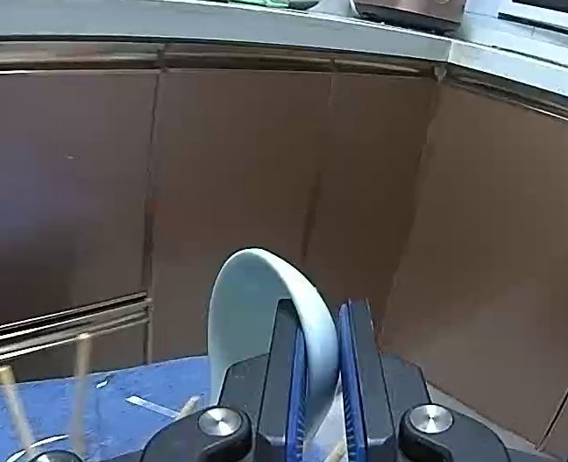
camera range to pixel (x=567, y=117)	81.1 cm
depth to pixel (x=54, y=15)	46.9 cm
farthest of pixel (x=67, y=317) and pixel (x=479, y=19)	pixel (x=479, y=19)
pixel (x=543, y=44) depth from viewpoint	130.0 cm
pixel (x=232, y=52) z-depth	64.7 cm
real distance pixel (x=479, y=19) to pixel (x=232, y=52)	108.4 cm
